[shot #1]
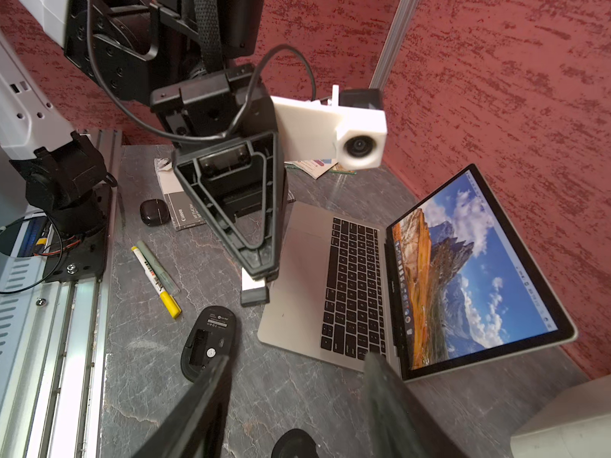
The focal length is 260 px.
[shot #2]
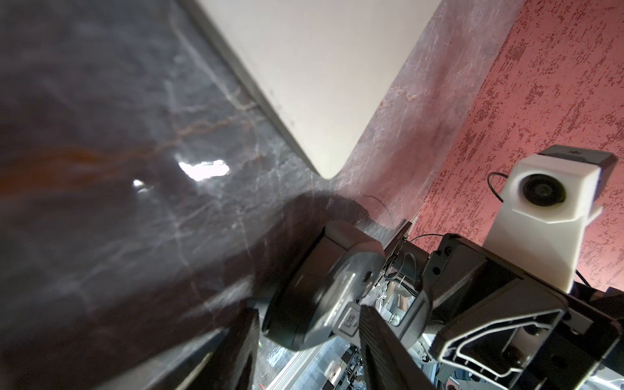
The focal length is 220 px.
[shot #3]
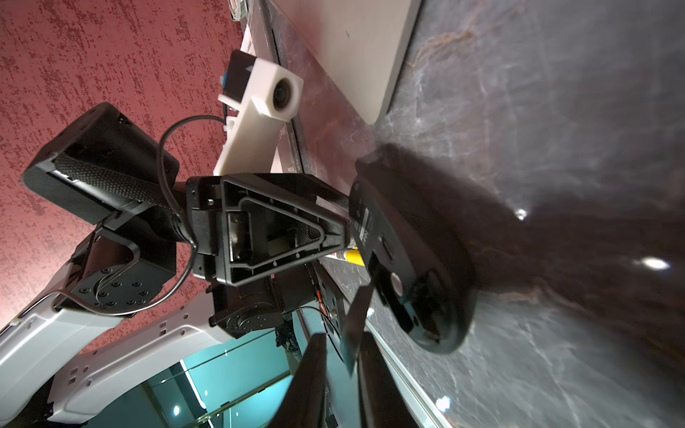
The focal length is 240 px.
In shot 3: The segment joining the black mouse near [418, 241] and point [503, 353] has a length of 64 mm.
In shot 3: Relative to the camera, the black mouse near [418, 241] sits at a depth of 99 mm.
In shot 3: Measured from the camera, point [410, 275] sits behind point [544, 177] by 24 mm.
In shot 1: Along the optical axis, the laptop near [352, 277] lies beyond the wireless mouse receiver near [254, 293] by 351 mm.
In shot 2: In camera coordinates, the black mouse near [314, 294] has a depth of 80 mm.
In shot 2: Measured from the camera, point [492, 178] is 599 mm away.
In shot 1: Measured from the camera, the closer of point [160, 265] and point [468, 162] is point [160, 265].
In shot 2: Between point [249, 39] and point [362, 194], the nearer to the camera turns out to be point [249, 39].
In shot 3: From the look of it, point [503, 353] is 108 mm from the camera.
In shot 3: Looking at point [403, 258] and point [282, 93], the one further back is point [282, 93].
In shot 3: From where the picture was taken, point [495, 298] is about 104 mm away.
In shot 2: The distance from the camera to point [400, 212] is 355 mm.
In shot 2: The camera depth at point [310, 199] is 96 mm.
